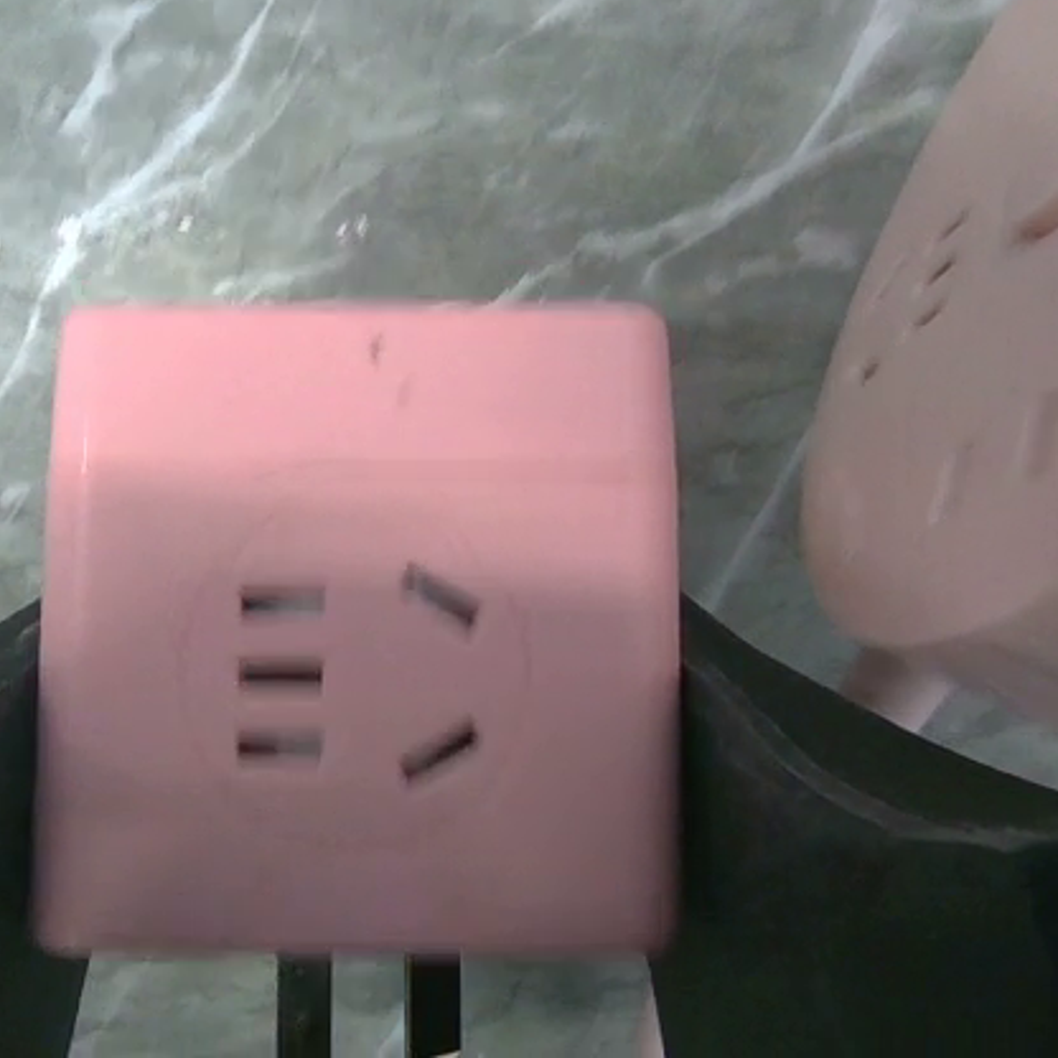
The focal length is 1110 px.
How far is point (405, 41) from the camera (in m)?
0.156
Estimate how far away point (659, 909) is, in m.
0.099
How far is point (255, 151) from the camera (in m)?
0.159
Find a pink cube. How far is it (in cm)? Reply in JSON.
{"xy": [336, 448], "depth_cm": 10.3}
